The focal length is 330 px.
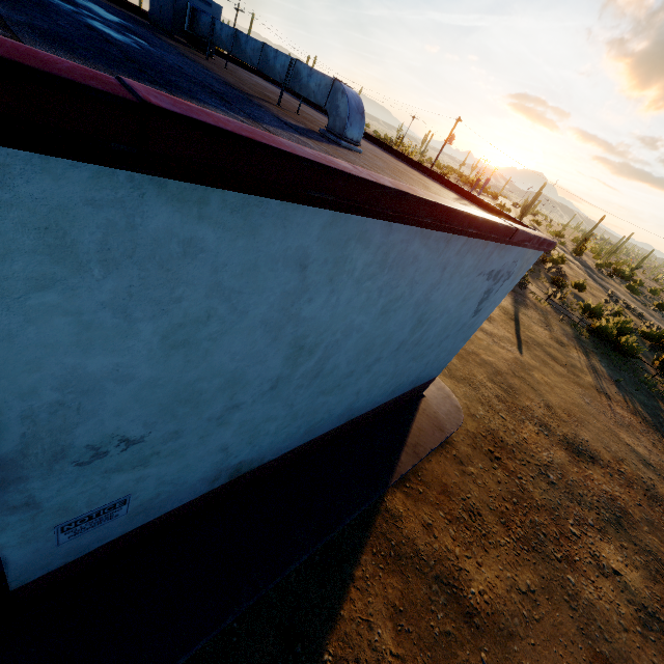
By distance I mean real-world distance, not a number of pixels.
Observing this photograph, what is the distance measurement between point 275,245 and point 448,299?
383 cm

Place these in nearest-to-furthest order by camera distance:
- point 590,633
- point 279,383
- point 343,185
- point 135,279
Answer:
1. point 135,279
2. point 343,185
3. point 279,383
4. point 590,633

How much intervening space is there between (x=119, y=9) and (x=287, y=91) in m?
5.29

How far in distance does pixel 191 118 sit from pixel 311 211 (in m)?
0.98

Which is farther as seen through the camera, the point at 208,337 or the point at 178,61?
the point at 178,61

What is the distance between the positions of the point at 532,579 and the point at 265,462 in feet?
19.2

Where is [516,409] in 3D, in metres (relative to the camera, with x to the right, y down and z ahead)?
(6.35, 2.67, 11.45)

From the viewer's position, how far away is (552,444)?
10625 millimetres

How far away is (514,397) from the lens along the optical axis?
472 inches

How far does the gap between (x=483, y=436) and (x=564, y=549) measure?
115 inches

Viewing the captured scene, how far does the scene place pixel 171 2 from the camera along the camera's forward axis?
7070 millimetres

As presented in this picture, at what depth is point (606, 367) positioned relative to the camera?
66.3 ft

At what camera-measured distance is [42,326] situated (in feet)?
5.35

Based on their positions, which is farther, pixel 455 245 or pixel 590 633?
pixel 590 633

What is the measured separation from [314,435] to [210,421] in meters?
2.81

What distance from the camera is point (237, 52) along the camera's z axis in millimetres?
6281

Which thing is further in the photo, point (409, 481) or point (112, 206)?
point (409, 481)

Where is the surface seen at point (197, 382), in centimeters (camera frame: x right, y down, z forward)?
(-109, 41, 270)

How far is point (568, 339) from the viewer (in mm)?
21422

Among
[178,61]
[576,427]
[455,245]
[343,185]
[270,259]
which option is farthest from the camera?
[576,427]

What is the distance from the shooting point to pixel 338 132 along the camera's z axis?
4.92m

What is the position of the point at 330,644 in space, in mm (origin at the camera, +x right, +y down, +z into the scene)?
(-21, 4137, 4391)

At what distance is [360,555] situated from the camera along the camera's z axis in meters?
5.45
